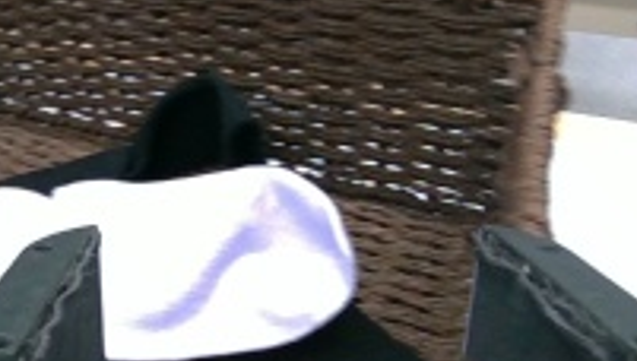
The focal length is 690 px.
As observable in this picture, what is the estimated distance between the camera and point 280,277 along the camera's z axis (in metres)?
0.27

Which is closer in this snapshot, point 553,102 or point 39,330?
point 39,330

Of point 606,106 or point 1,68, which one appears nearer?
point 1,68

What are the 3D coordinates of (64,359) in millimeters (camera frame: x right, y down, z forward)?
(-31, 22, 79)

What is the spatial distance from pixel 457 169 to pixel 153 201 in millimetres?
155

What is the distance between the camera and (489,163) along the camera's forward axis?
34.4cm

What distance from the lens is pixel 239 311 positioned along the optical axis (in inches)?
10.30

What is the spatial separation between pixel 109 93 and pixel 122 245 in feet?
0.54

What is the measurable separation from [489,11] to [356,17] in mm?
58

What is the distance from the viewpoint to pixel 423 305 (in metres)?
0.30

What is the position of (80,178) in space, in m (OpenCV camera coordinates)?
(-0.117, -0.001, 0.329)

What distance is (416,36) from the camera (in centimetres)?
32.4

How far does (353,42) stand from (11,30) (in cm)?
21.1

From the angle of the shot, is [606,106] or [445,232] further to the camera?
[606,106]

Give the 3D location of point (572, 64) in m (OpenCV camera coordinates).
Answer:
(0.694, -0.317, 2.054)

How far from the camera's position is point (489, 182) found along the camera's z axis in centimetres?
34.7

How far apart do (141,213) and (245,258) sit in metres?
0.05

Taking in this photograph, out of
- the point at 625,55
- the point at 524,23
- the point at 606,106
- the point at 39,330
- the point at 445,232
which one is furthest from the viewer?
the point at 625,55

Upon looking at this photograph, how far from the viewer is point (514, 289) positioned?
92mm

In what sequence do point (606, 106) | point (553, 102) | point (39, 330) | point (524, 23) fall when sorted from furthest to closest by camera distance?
1. point (606, 106)
2. point (524, 23)
3. point (553, 102)
4. point (39, 330)

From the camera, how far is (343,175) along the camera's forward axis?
376 millimetres

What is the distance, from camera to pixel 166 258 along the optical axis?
0.27 m

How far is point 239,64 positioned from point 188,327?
157 mm
